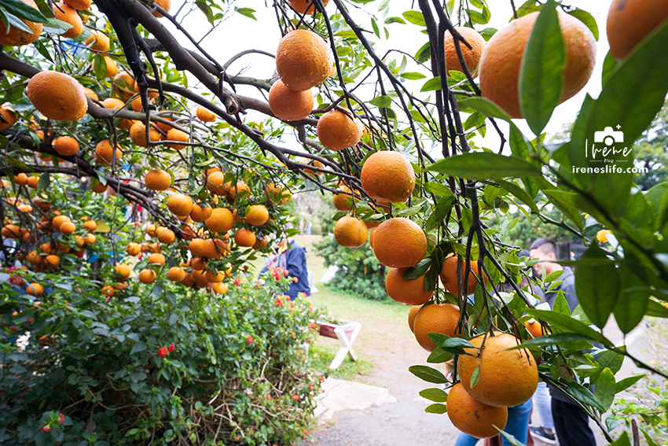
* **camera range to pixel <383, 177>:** 38 inches
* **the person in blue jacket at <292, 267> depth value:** 185 inches
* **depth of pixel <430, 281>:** 39 inches
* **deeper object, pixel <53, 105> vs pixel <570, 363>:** Pixel <53, 105>
